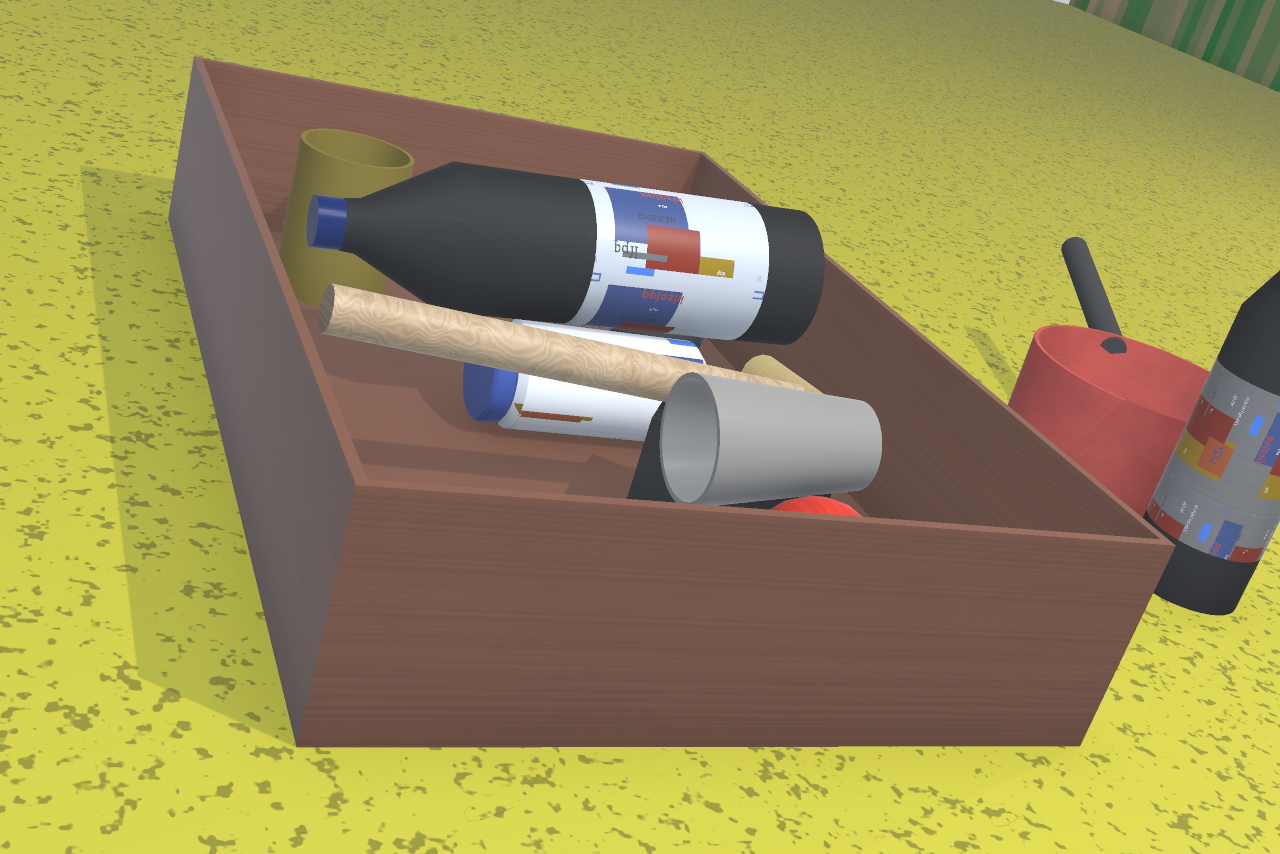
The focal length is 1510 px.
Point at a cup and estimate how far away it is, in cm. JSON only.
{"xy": [763, 442], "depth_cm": 73.5}
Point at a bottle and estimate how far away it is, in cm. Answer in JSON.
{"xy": [585, 252], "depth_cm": 87.5}
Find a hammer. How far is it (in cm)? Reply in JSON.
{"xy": [522, 346], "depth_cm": 77.4}
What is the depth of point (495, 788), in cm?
60.9
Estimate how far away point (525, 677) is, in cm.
62.2
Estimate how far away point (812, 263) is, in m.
0.938
